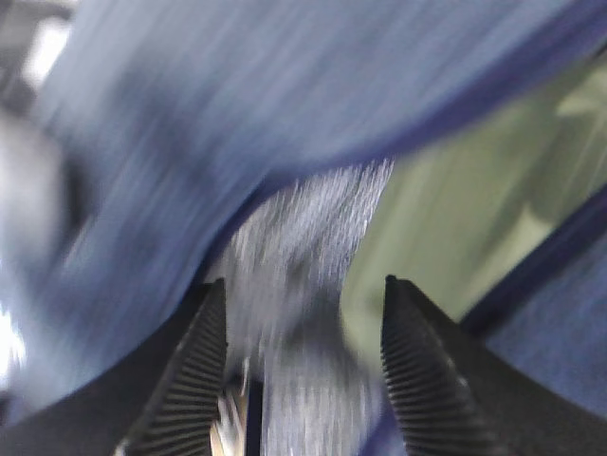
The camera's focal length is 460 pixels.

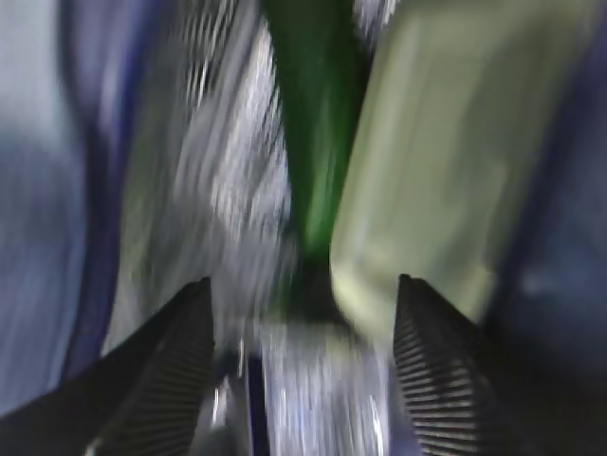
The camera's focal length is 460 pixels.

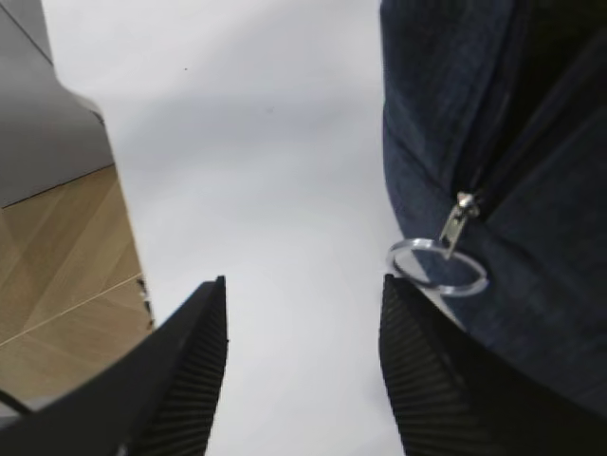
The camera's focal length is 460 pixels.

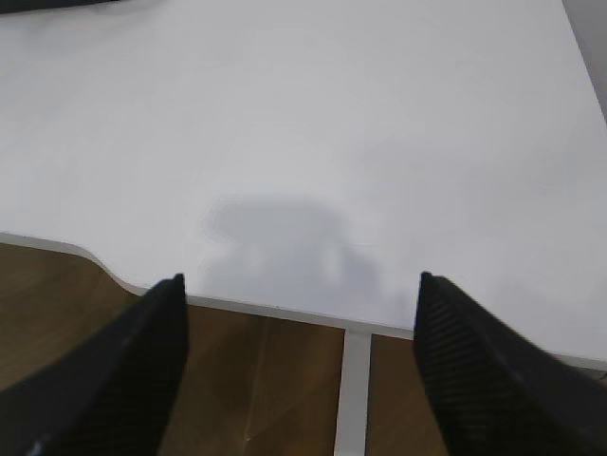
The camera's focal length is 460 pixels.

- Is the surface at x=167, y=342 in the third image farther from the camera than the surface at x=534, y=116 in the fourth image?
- no
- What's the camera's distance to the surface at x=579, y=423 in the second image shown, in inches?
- 2.4 inches
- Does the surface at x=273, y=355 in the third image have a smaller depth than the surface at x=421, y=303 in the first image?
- no
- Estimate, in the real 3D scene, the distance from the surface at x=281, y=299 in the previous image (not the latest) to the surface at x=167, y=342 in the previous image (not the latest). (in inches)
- 6.4 inches
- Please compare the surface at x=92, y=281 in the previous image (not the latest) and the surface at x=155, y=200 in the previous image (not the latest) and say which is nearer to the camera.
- the surface at x=155, y=200 in the previous image (not the latest)
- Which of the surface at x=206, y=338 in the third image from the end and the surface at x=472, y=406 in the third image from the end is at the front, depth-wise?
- the surface at x=472, y=406 in the third image from the end
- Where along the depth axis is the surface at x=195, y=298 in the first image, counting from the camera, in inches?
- 4.1 inches
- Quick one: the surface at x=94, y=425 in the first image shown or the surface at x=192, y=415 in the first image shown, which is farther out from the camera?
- the surface at x=192, y=415 in the first image shown
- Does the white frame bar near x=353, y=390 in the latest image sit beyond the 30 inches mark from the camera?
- yes
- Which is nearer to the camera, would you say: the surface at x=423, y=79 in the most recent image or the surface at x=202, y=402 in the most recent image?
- the surface at x=423, y=79 in the most recent image
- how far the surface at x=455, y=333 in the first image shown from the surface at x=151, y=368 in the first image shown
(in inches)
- 2.2 inches
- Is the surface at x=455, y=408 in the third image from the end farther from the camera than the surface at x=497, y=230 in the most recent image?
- no
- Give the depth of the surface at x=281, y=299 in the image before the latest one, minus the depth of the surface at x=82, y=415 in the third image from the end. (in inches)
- 7.2 inches
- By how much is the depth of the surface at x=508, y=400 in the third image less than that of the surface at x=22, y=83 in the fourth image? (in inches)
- 15.8 inches
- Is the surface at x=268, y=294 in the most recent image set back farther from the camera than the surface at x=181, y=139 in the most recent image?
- no
